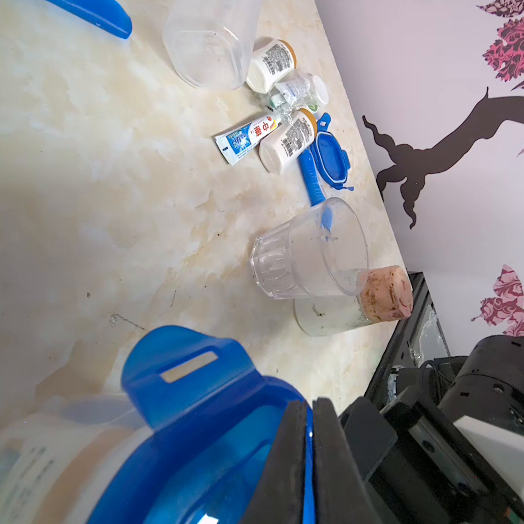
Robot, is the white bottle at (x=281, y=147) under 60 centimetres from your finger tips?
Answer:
Yes.
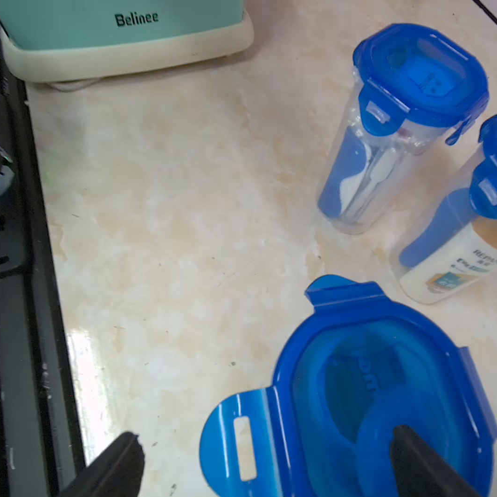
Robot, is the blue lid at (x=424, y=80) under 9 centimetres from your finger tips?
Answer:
No.
